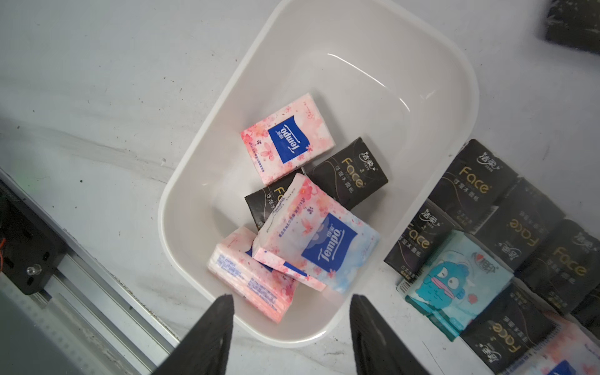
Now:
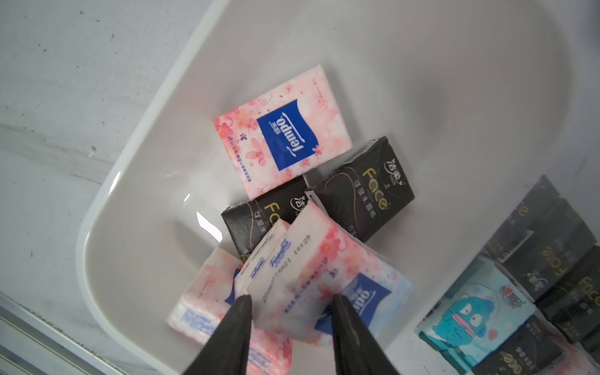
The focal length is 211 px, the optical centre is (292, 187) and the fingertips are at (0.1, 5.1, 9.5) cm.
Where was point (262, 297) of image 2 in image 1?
[266, 230]
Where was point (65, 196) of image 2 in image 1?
[144, 192]
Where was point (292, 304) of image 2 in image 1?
[284, 231]
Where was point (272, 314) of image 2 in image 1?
[271, 237]
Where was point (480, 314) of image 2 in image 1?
[456, 277]
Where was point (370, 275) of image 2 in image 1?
[337, 215]
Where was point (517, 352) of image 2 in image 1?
[505, 321]
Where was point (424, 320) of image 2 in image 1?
[409, 286]
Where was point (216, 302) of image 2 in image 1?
[239, 252]
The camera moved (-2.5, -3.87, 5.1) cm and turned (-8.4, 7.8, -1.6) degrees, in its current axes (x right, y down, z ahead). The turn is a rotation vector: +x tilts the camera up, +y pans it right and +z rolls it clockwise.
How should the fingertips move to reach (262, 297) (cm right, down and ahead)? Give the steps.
Same point in image 1: (266, 230)
Lens distortion: small
With the camera's turn undone = (266, 230) rotated by (8.4, -7.8, 1.6) degrees = (236, 198)
Parallax in y = 198 - 297 = -99 px
Pixels from centre = 198 - 187 = 11 px
Depth = (focal length · move down - pixels from centre · move ahead) / parallax = (211 · (-3.87) - 11 · 5.1) / (-99) = (-816.57 - 56.1) / (-99) = -872.67 / (-99) = 8.8 cm
Right of the camera ≈ -1.3 cm
Down from the camera ≈ 4.3 cm
Offset = (right, down, depth) - fingertips = (-1.3, 4.3, 8.8) - (0.1, 5.1, 9.5) = (-1.4, -0.8, -0.7) cm
Between the fingers? maybe
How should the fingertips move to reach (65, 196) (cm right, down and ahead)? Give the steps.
Same point in image 1: (144, 192)
Lens distortion: small
With the camera's turn undone = (144, 192) rotated by (8.4, -7.8, 1.6) degrees = (95, 155)
Parallax in y = 155 - 196 = -41 px
Pixels from centre = 155 - 187 = -32 px
Depth = (focal length · move down - pixels from centre · move ahead) / parallax = (211 · (-3.87) - (-32) · 5.1) / (-41) = (-816.57 - (-163.2)) / (-41) = -653.37 / (-41) = 15.9 cm
Right of the camera = (x - centre x) · depth / focal length = (65 - 292) · 15.9 / 211 = -17.1 cm
Down from the camera = (y - centre y) · depth / focal length = (196 - 187) · 15.9 / 211 = 0.7 cm
Offset = (right, down, depth) - fingertips = (-17.1, 0.7, 15.9) - (0.1, 5.1, 9.5) = (-17.2, -4.4, 6.4) cm
Between the fingers? no
